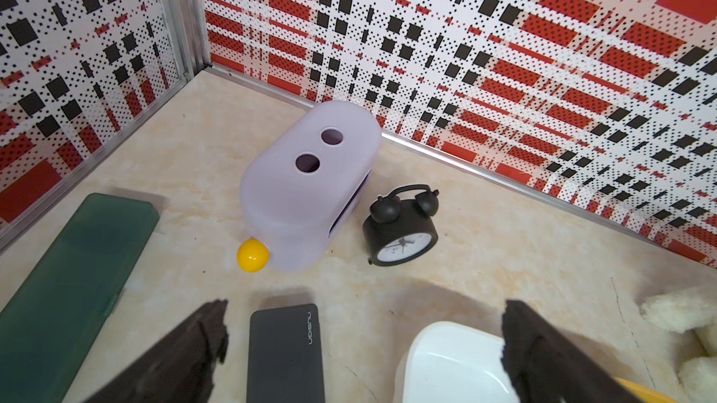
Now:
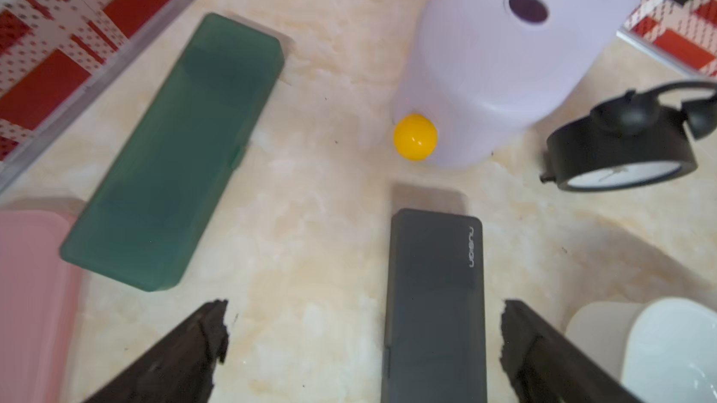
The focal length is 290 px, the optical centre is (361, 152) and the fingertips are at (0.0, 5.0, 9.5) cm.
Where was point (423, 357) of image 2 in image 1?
out of view
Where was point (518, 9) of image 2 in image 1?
[302, 164]
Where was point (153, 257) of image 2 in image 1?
out of view
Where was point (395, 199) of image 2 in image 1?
[254, 306]
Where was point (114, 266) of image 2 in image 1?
out of view
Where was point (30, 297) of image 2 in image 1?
out of view
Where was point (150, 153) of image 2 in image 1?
[21, 322]
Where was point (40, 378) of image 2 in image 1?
out of view
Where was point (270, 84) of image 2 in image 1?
[145, 237]
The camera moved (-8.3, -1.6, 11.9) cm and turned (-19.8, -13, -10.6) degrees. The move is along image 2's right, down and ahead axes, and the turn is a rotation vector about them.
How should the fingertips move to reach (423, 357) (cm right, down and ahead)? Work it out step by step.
Same point in image 1: out of view, so can't triangulate
Estimated depth ≈ 19.6 cm
Right of the camera ≈ 4.2 cm
Down from the camera ≈ 13.0 cm
Offset = (right, down, depth) - fingertips = (4.2, 13.0, 19.6) - (0.0, 5.0, 9.5) = (4.2, 8.0, 10.1) cm
Would closing now pinch that exact spot? no
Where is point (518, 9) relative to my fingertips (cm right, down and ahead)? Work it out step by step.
Same point in image 1: (302, 164)
Lens distortion: small
Without the rotation = (302, 164) rotated by (19.8, 13, 10.6) degrees = (376, 56)
Parallax in x = 376 - 518 = -142 px
Pixels from centre = 376 - 361 = 15 px
Depth = (focal length * move right - pixels from centre * move ahead) / parallax = (290 * (-8.3) - 15 * 11.9) / (-142) = (-2407 - 178.5) / (-142) = -2585.5 / (-142) = 18.2 cm
Right of the camera ≈ 9.9 cm
Down from the camera ≈ -8.4 cm
Offset = (right, down, depth) - fingertips = (9.9, -8.4, 18.2) - (0.0, 5.0, 9.5) = (9.9, -13.4, 8.7) cm
Would closing now pinch that exact spot? no
